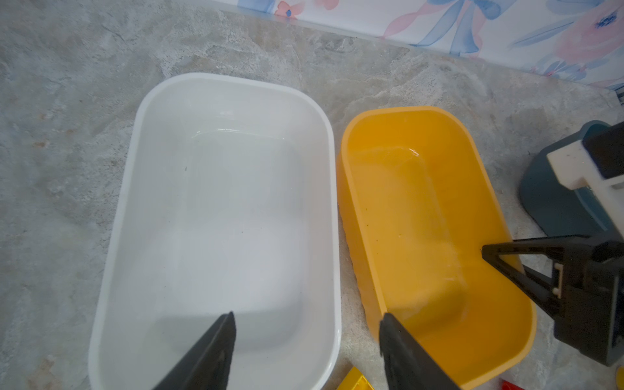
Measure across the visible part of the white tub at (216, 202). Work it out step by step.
Real size ≈ 17.4 cm
Opposite edges: (112, 231), (337, 231)
Size in the image = 337 − 112 = 225 px
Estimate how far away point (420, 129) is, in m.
0.269
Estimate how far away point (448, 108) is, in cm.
34.4
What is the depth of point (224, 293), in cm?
21.3
